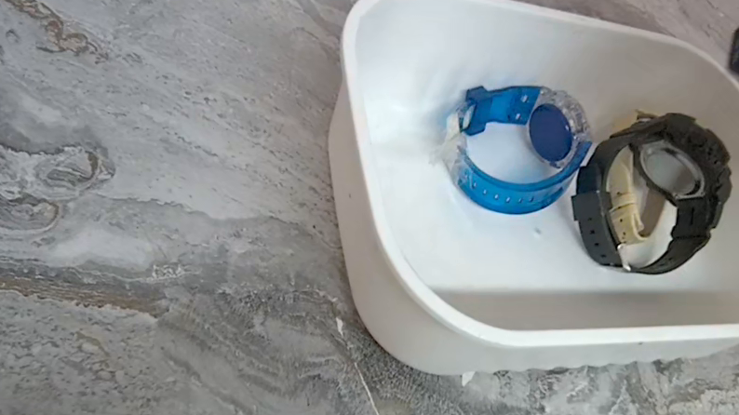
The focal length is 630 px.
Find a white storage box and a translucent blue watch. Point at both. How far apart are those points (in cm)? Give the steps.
White storage box: at (477, 289), depth ≈ 29.4 cm
Translucent blue watch: at (533, 107), depth ≈ 32.4 cm
Gap in the image plane ≈ 9.5 cm
Depth gap = 32.4 - 29.4 = 3.0 cm
Total distance = sqrt(gap in the image plane^2 + depth gap^2) = sqrt(9.5^2 + 3.0^2) = 10.0 cm
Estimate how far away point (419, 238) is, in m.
0.293
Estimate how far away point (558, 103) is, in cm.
31.7
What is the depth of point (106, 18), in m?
0.284
